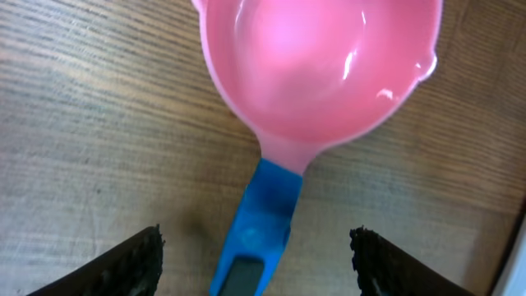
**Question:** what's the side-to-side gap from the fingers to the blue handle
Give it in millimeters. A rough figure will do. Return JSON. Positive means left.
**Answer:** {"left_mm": 2}

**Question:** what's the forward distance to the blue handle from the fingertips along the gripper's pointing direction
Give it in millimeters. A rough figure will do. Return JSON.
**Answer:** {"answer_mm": 7}

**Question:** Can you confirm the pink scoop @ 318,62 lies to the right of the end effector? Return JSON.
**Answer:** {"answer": true}

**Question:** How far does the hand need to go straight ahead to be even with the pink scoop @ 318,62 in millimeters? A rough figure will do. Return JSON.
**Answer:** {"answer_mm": 47}

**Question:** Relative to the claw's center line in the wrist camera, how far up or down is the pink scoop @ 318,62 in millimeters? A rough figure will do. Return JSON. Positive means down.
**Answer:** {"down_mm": -55}

